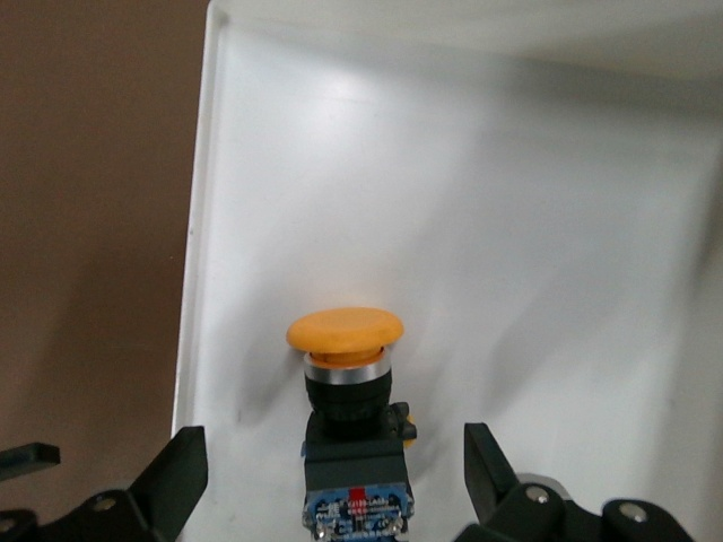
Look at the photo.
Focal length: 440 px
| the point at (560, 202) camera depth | 8in |
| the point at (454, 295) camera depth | 8in |
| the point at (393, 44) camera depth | 8in |
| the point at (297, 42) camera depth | 8in |
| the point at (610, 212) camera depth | 8in |
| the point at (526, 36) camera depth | 8in |
